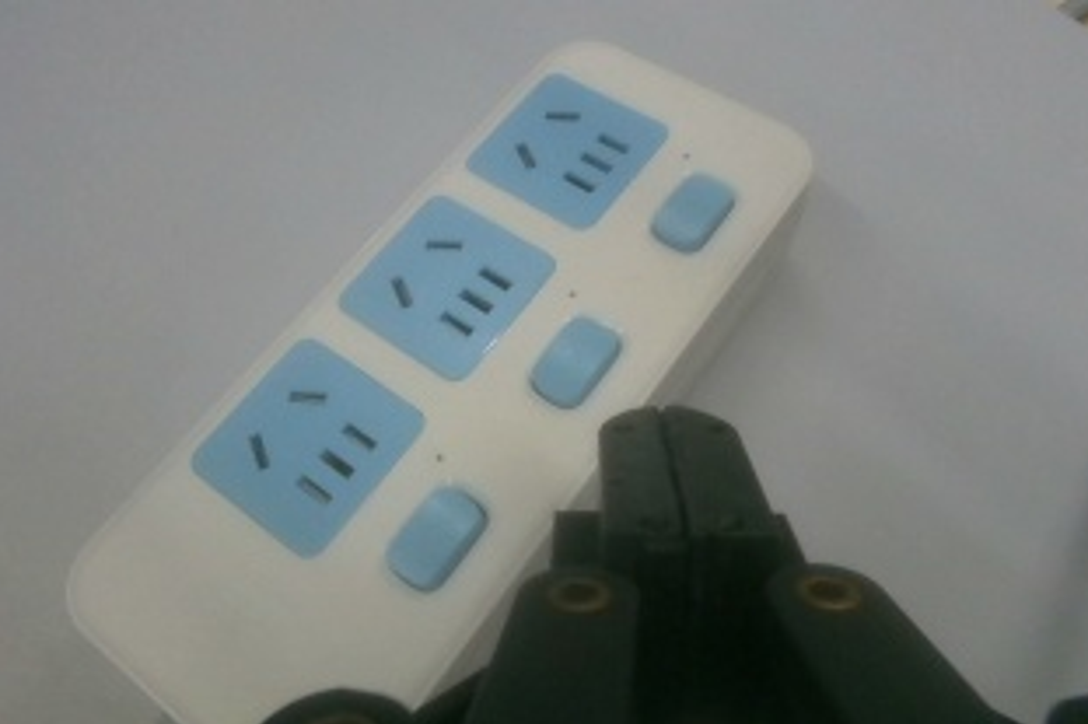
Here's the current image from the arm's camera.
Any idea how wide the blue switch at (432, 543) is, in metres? 0.012 m.
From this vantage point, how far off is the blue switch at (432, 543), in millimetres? 131 mm.
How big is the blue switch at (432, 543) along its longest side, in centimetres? 1.7 cm.
